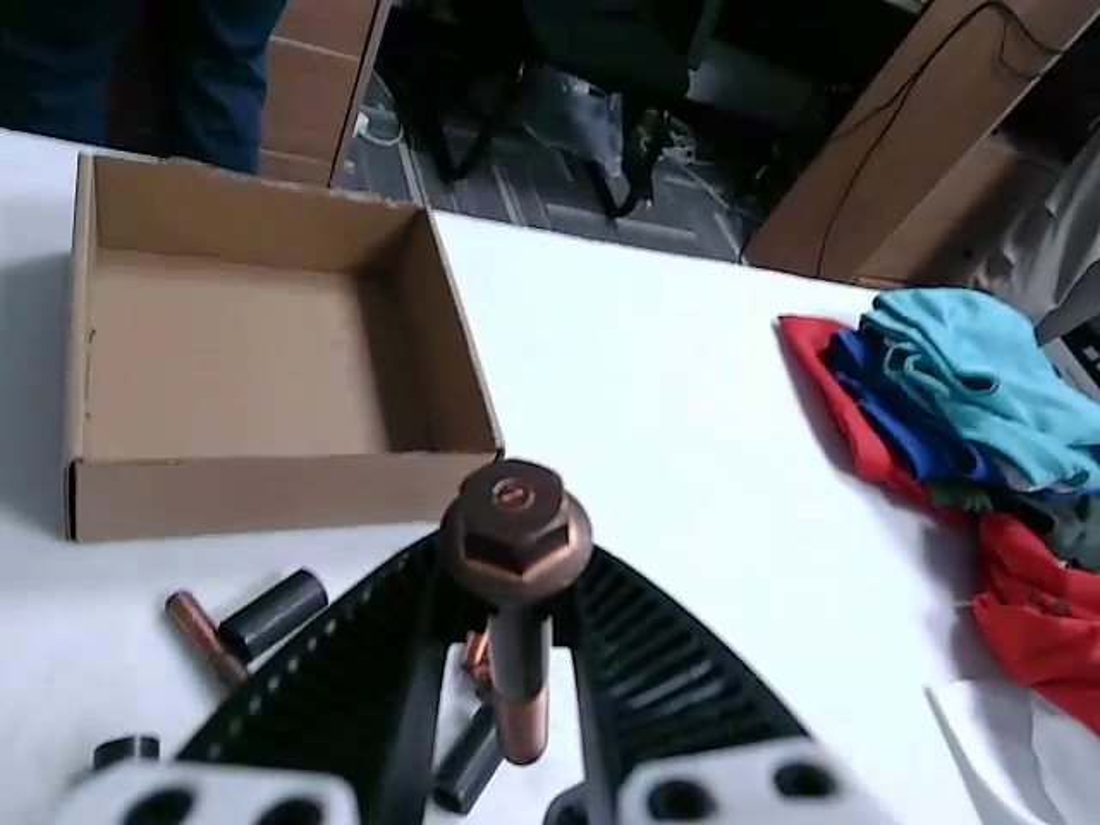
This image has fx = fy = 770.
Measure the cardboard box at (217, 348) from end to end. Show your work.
Physical size ~ 15.0 cm
Opposite edges: (71, 348), (473, 348)
Size in pixels = 473 - 71 = 402 px
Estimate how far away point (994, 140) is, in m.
1.64
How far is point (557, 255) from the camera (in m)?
0.50
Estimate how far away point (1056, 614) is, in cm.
39.9
